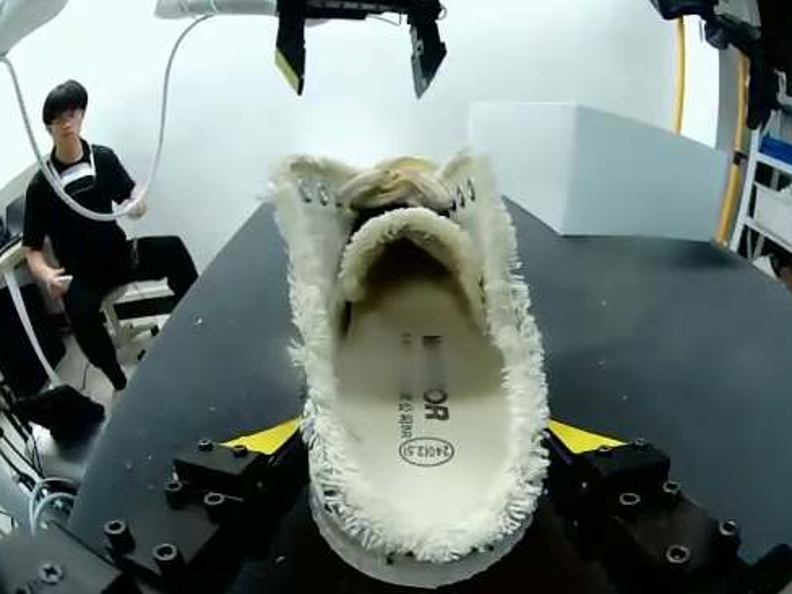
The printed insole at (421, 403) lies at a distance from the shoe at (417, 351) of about 27 millimetres.
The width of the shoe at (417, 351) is 68 millimetres.
